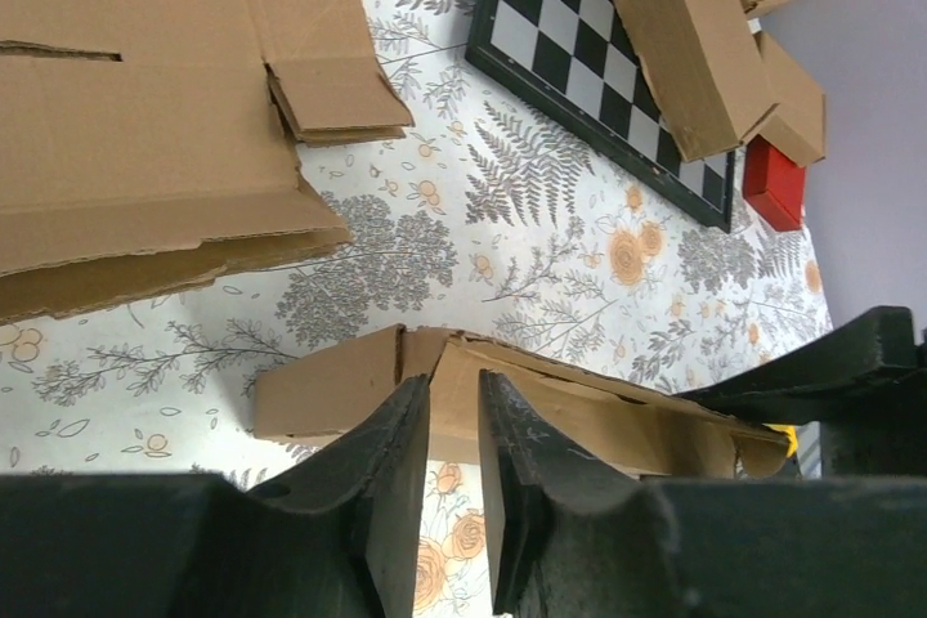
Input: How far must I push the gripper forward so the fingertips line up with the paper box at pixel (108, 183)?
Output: 98 mm.
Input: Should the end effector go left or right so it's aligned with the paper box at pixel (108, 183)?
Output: Left.
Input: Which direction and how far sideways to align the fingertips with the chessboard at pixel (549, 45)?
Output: 66 mm right.
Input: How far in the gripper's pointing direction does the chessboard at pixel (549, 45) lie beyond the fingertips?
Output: 317 mm.
